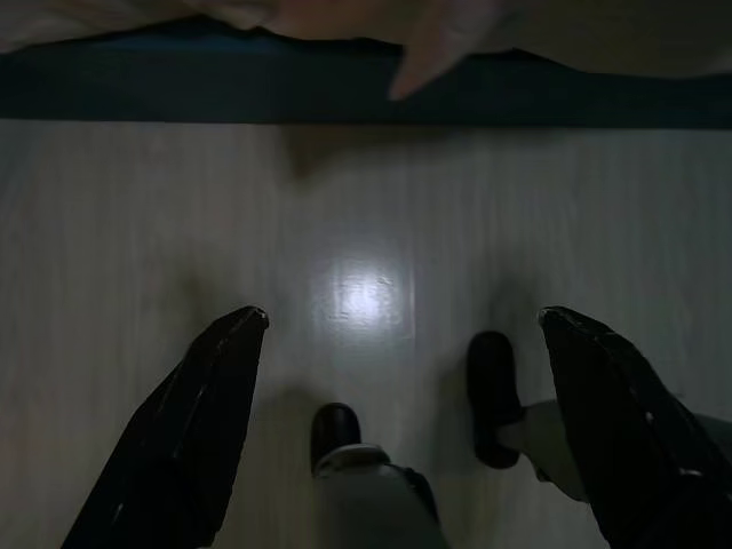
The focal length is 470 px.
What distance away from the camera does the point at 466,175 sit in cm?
68.5

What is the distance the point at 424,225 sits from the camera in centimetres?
67.2

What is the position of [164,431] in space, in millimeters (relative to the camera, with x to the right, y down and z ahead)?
(-31, 24, 69)

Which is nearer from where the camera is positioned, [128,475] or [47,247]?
[128,475]

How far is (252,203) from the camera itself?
0.648m

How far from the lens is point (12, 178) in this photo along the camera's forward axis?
61.7 centimetres

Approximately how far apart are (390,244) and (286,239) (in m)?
0.146

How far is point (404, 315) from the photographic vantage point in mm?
659

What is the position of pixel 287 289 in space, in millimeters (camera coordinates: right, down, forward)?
(-114, 23, 645)

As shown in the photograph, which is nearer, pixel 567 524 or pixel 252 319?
pixel 252 319

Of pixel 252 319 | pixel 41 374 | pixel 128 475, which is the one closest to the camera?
pixel 128 475

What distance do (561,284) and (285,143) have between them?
1.483ft

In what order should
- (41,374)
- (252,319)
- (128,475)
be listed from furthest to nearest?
(41,374)
(252,319)
(128,475)

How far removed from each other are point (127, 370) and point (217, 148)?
0.325 meters

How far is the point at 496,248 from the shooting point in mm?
683

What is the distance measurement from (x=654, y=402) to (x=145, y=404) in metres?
0.082

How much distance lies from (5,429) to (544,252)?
771 mm

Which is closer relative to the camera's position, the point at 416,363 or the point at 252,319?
the point at 252,319

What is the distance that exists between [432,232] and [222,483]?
609 mm

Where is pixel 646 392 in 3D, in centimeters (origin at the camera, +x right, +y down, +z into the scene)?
(4.5, 1.9, 7.5)

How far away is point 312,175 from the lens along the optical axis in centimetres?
65.9

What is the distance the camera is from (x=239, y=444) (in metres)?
0.094

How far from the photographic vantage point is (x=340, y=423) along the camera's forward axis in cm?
60.1
